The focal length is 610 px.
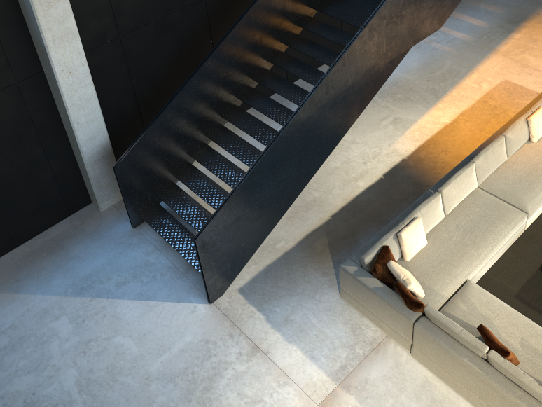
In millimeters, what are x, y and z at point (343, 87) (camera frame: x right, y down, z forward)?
(874, -1392, 7286)

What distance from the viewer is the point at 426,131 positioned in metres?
9.46

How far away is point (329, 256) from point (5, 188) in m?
4.17

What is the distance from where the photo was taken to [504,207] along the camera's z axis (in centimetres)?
771

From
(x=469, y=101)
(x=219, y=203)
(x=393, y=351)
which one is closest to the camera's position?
(x=393, y=351)

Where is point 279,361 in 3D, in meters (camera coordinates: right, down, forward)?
(0.10, 1.67, 7.03)

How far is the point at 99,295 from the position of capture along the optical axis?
7881mm

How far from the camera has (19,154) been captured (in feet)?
25.7

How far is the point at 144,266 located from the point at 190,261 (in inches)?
25.6

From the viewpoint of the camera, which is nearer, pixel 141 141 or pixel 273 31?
pixel 141 141

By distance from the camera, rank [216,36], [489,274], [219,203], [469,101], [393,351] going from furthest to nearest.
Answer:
[469,101]
[216,36]
[219,203]
[489,274]
[393,351]

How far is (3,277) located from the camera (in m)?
8.24

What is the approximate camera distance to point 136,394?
6948 millimetres

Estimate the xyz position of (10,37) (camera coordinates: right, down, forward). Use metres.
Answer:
(-2.99, -1.89, 6.93)

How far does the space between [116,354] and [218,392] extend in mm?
1278

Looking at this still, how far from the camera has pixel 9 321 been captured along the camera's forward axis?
305 inches

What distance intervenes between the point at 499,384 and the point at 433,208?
2.19 m

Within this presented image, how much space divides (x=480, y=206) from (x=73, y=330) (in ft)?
16.8

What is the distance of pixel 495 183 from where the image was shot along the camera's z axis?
8008 millimetres

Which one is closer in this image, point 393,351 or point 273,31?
point 393,351

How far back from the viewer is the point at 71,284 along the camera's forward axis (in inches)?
317

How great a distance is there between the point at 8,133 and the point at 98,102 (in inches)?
43.6
